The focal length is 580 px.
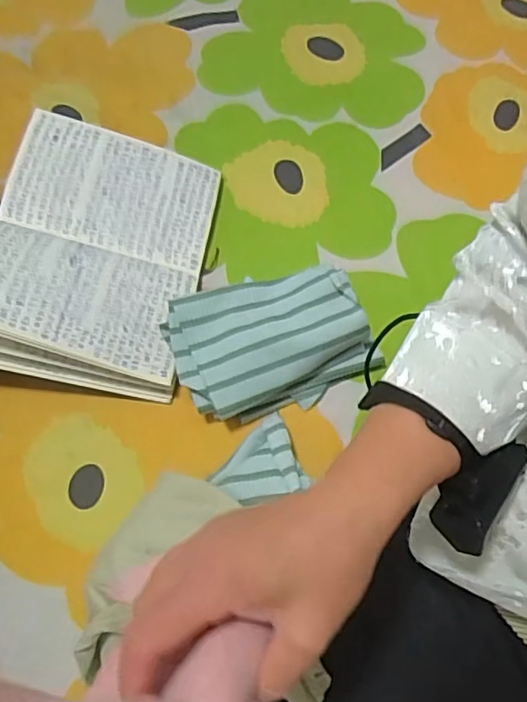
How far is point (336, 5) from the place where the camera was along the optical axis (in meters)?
0.813

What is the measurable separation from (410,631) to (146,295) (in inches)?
15.39

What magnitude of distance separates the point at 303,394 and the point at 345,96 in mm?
414

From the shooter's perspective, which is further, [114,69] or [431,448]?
[114,69]

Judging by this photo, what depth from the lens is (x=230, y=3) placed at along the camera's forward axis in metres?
0.826

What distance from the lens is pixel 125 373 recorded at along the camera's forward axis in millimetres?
563

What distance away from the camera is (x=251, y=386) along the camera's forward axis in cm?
54.6

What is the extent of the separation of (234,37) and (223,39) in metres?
0.015

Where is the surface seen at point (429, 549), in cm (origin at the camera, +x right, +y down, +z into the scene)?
(10.6, 12.8, 36.1)

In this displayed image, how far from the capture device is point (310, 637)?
9.73 inches

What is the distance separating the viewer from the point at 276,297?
57.8 centimetres

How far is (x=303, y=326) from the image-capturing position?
556 millimetres

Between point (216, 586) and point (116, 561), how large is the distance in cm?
26.6

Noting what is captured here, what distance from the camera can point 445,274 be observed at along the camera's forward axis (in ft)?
2.074

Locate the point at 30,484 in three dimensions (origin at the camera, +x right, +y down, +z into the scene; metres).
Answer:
(-0.222, 0.129, 0.573)

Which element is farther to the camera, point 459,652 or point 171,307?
point 171,307

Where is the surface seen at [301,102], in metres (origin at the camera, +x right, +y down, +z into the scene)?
(0.050, -0.319, 0.748)

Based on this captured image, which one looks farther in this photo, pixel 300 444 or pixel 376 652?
pixel 300 444

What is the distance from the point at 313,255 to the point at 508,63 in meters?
0.393

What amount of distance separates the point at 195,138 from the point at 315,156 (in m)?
0.151

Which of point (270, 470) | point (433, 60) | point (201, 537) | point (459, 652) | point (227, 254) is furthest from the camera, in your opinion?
point (433, 60)

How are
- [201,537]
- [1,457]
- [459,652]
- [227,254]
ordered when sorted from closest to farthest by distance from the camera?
[201,537]
[459,652]
[1,457]
[227,254]

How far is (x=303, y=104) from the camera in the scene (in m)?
0.744
